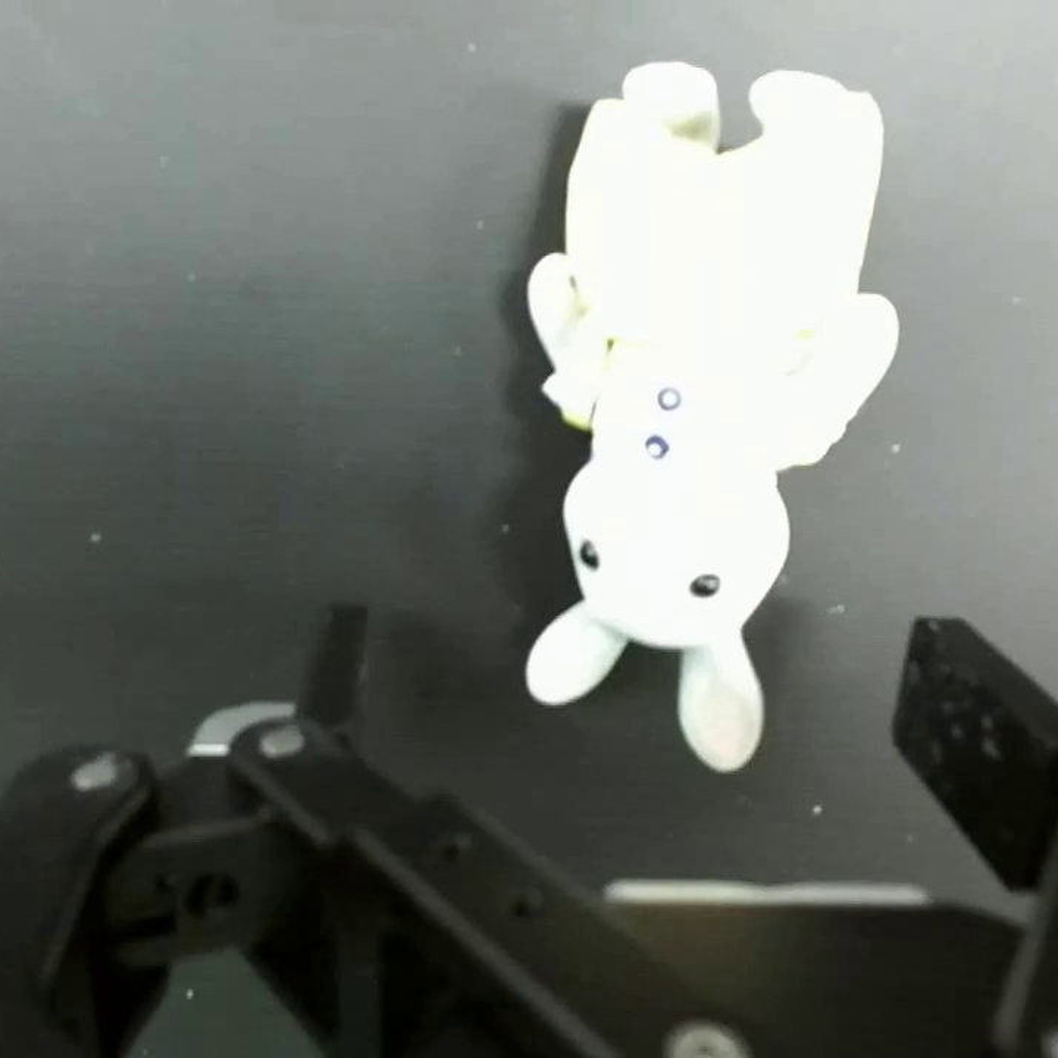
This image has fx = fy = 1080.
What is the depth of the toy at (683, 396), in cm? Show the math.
Real size ≈ 9.7 cm
Opposite edges: (578, 698), (797, 73)
Apparent size = √((797 - 578)² + (698 - 73)²) = 662 px
Distance from the camera = focal length · real size / apparent size = 1080 · 9.7 / 662 = 15.8 cm
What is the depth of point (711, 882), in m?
0.204
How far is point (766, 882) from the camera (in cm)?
20.5
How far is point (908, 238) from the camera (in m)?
0.171
